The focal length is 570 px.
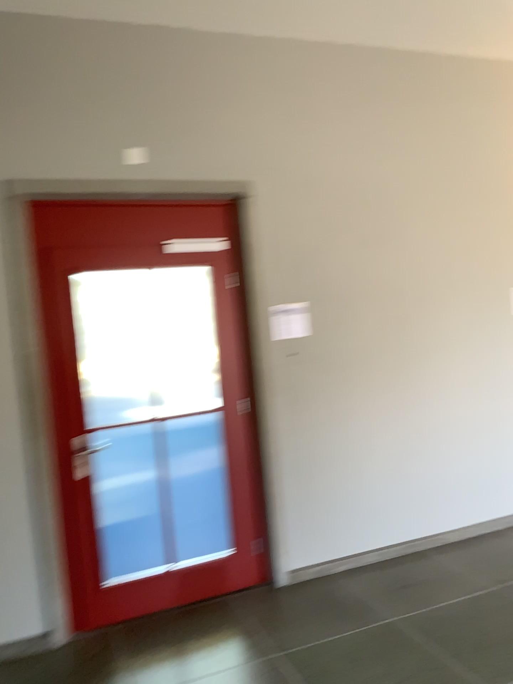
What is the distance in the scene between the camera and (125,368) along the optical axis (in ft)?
10.7

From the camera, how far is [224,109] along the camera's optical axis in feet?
11.2

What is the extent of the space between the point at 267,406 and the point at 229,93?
1.90 meters

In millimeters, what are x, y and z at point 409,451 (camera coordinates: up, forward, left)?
(-787, 3840, -1032)

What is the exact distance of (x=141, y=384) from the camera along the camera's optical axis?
3291 millimetres

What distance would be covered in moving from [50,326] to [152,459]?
37.3 inches

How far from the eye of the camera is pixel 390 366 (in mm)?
3793

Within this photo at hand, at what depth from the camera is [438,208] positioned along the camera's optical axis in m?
3.93

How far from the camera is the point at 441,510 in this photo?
392 centimetres

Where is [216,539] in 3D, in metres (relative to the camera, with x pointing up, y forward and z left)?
(-1.24, 3.44, 0.23)

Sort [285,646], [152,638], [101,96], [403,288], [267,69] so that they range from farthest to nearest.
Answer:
1. [403,288]
2. [267,69]
3. [101,96]
4. [152,638]
5. [285,646]

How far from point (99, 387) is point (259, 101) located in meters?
1.96

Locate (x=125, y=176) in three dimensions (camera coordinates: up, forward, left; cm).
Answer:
(88, 319, 72)

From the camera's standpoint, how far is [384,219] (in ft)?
12.4

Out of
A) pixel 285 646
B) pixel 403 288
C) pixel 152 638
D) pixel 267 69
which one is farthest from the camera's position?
pixel 403 288

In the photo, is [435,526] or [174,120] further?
[435,526]

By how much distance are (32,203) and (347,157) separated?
1952mm

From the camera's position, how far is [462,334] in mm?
3973

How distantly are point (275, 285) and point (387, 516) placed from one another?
66.7 inches

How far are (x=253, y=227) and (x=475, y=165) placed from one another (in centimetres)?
175

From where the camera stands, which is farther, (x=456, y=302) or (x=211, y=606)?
(x=456, y=302)

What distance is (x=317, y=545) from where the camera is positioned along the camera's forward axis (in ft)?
11.8
